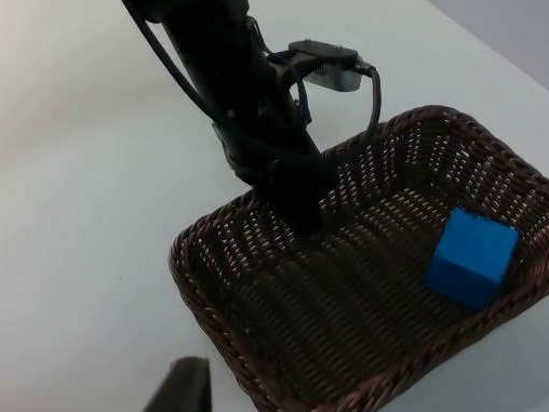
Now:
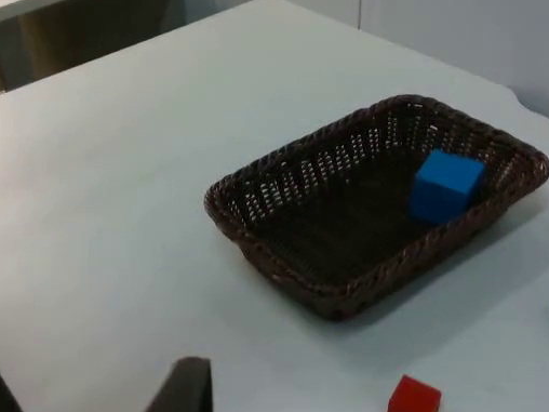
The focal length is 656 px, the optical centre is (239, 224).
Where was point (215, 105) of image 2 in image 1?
hidden
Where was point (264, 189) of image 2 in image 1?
[247, 231]
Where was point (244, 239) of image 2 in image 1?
[210, 324]
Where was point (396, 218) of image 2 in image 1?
[400, 276]
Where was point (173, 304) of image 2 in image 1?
[123, 372]
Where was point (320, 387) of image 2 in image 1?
out of view
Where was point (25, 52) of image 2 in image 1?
out of view
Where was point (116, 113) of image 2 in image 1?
[81, 63]
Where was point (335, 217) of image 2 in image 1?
[328, 265]
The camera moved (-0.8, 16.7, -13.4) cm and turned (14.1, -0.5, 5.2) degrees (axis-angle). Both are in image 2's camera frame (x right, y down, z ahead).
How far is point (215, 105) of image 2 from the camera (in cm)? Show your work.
In image 1: hidden, so can't triangulate
Estimated depth: about 86.6 cm
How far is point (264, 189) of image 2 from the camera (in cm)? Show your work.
In image 1: (247, 231)
Lens distortion: small
With the camera's turn undone = (247, 231) rotated by (-14.1, 0.5, -5.2) degrees = (261, 395)
Parallax in y = 395 - 189 = 206 px
Pixels from centre = 395 - 224 = 171 px
Depth = (focal length * move down - pixels from centre * move ahead) / parallax = (656 * 16.7 - 171 * (-13.4)) / 206 = (10955.2 - (-2291.4)) / 206 = 13246.6 / 206 = 64.3 cm
